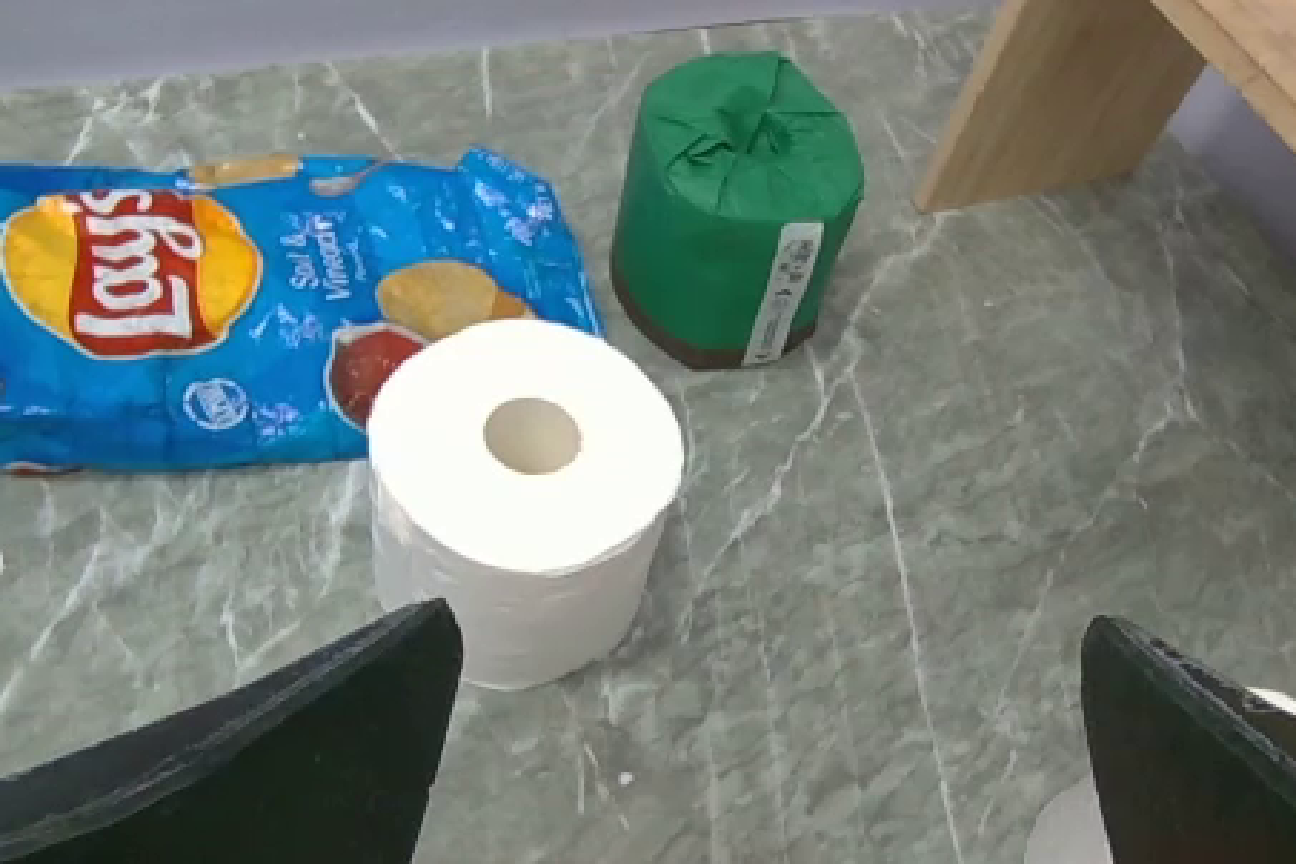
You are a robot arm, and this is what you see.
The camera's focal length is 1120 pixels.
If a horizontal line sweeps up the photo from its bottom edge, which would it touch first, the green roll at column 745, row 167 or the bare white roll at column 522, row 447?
the bare white roll
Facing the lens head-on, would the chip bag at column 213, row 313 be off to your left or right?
right
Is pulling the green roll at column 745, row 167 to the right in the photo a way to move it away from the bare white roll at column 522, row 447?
yes
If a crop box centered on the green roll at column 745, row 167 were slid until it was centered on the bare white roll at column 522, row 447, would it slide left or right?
left
